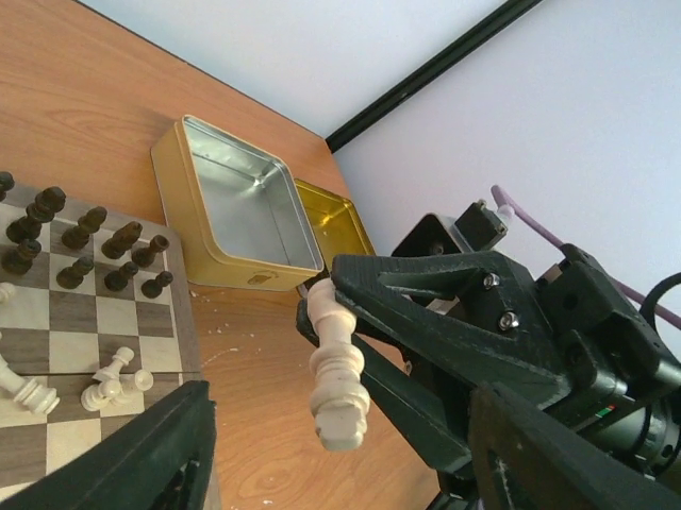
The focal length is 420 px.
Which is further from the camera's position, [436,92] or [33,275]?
[436,92]

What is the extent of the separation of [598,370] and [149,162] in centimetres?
45.7

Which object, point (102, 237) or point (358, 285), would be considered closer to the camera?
point (358, 285)

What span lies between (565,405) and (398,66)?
856mm

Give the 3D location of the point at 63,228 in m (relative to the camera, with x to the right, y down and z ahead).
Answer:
(-0.206, -0.021, 0.310)

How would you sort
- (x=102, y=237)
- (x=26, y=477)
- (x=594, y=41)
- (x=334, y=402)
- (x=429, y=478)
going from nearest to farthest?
1. (x=334, y=402)
2. (x=26, y=477)
3. (x=102, y=237)
4. (x=429, y=478)
5. (x=594, y=41)

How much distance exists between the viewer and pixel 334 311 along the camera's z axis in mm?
131

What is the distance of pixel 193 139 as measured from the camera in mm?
492

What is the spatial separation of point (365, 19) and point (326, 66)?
11.0 centimetres

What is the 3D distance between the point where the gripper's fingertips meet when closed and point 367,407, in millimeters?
18

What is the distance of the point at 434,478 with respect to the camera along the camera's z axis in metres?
0.609

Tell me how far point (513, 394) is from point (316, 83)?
0.825 meters

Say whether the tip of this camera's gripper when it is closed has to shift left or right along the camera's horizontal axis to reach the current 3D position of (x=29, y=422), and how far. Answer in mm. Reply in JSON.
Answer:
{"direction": "left", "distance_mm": 177}

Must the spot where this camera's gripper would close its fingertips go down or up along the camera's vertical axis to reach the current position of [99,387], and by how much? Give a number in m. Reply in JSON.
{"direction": "down", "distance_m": 0.046}

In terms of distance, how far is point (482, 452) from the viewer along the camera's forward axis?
92 mm

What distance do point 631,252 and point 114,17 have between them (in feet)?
2.833

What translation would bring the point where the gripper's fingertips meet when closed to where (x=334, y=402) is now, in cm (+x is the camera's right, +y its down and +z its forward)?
(-0.2, 0.3, 1.2)

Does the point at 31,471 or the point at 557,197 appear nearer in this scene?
the point at 31,471

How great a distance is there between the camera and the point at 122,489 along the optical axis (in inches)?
2.40

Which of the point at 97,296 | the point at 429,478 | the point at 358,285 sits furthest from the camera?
the point at 429,478

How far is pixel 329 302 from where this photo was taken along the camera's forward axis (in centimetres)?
13.4

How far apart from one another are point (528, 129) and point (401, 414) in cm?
78.7

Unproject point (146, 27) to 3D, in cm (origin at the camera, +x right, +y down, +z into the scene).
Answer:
(-27.0, -32.5, 58.2)

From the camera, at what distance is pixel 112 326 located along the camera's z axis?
0.989ft

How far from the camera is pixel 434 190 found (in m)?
0.873

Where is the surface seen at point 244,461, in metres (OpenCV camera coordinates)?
(-0.082, 0.182, 0.365)

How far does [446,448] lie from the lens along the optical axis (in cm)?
14.6
